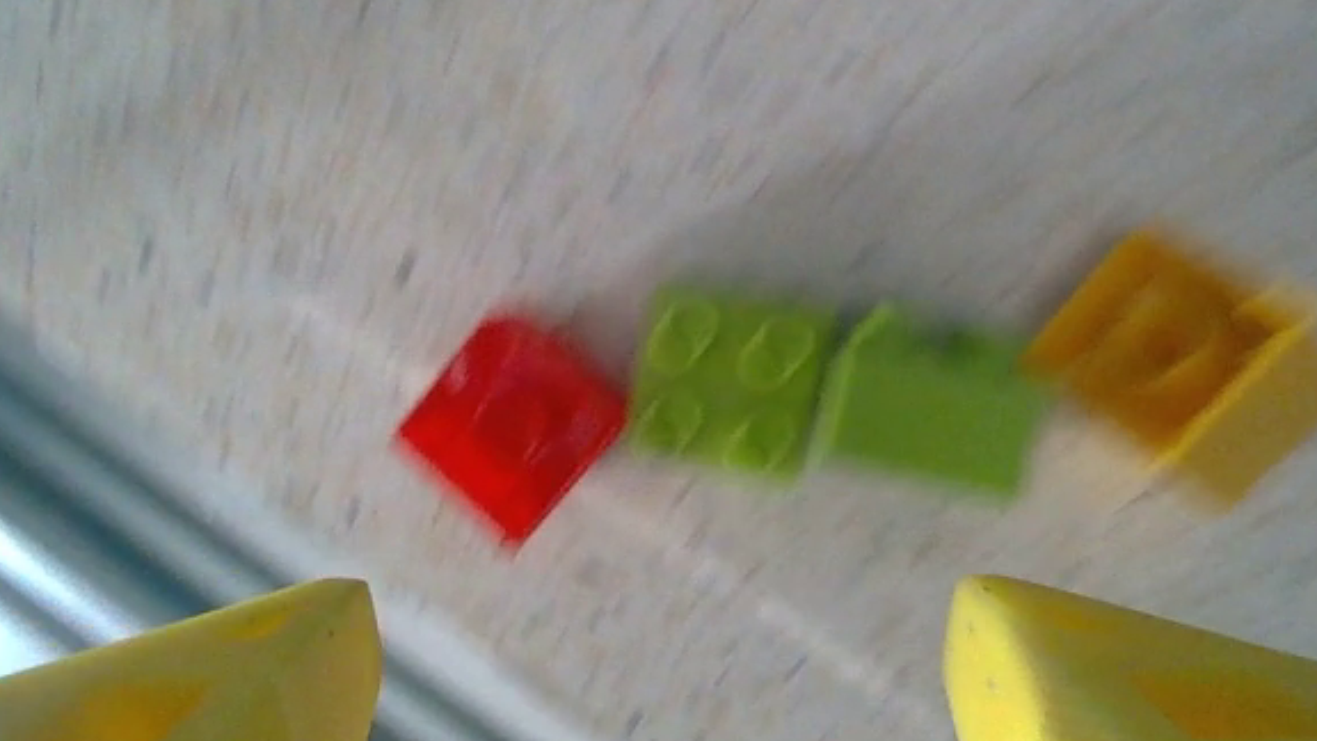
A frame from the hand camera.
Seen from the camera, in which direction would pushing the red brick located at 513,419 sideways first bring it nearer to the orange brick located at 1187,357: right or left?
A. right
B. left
A. right

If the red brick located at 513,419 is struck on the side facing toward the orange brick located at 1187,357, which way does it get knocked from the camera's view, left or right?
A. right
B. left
B. left

